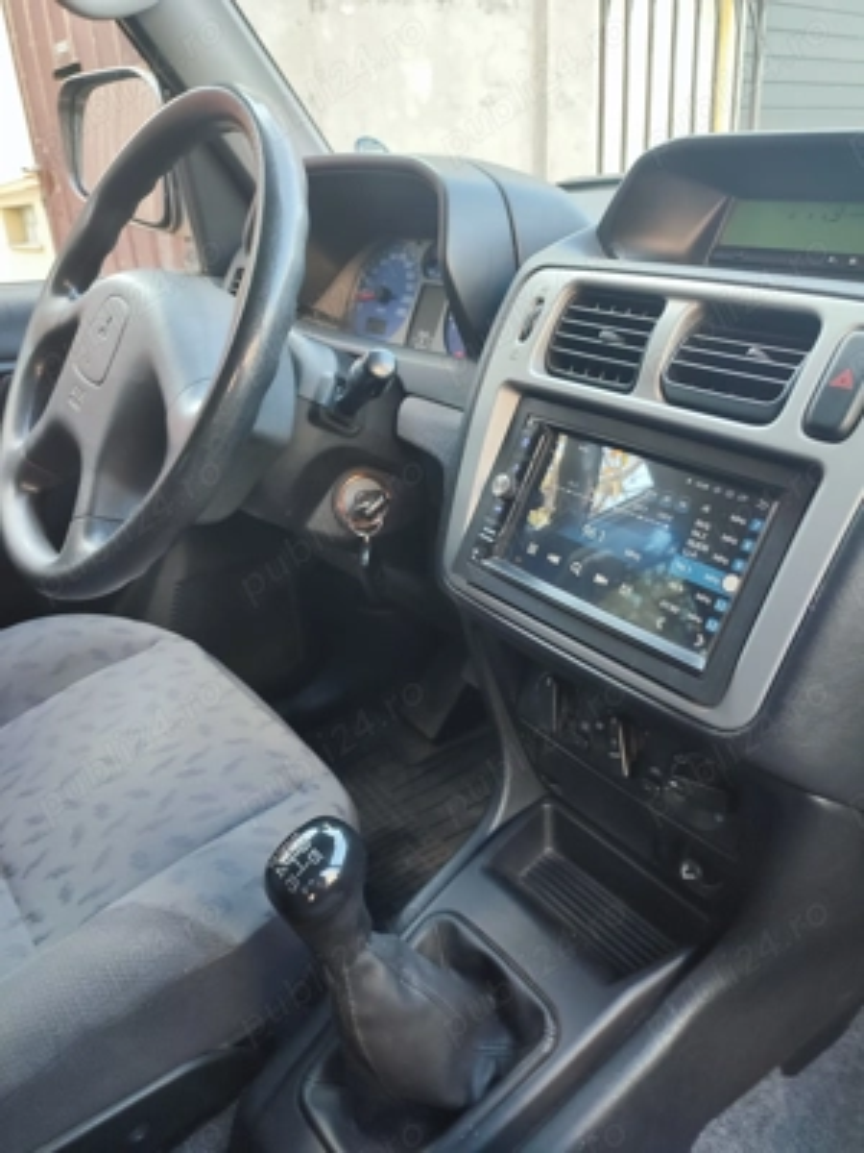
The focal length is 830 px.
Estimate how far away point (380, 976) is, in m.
0.442
